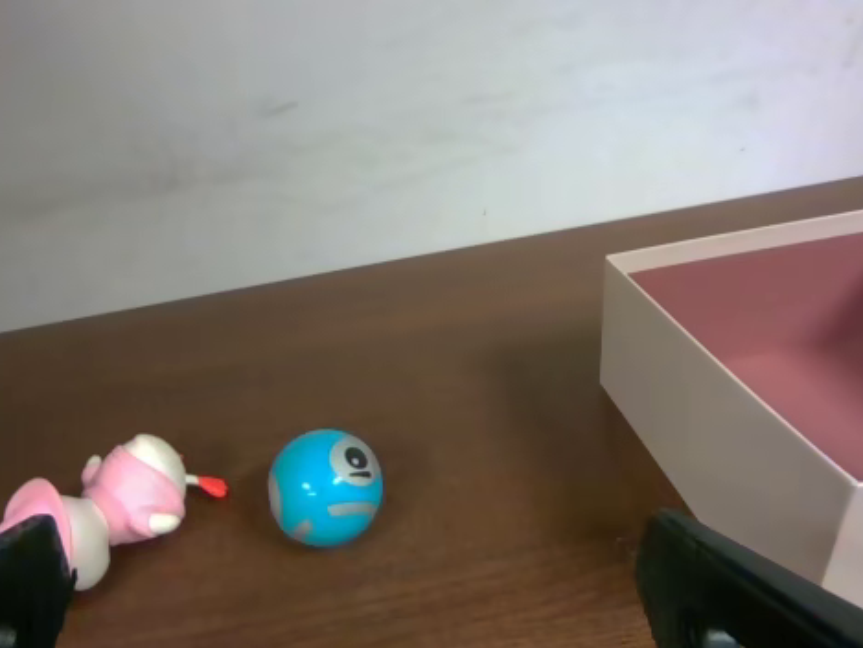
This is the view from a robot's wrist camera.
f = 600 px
In the real world, how wide is the blue ball at (x=326, y=488) (millimeters)? Just the number.

57

At what distance from the camera does the container at (x=725, y=442) appear (millimeters)? Just the number.

248

